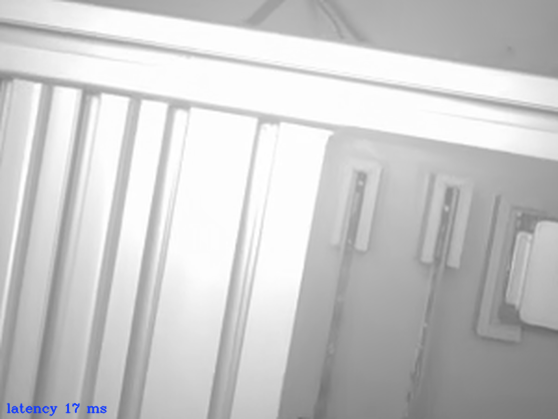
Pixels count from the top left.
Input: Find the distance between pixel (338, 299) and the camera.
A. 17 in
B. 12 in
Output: B.
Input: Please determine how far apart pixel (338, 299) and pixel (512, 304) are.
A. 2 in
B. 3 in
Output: B.
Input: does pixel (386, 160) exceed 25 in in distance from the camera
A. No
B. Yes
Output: A.
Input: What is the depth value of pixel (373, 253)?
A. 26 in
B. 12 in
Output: B.
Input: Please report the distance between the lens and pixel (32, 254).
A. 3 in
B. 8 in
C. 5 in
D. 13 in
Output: D.
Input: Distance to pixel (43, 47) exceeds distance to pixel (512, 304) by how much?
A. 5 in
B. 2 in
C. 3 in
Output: B.
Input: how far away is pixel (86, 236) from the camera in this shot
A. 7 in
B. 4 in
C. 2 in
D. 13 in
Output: D.
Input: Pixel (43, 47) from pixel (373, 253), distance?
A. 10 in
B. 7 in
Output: B.
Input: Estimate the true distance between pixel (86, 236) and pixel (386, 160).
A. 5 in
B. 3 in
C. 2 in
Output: A.
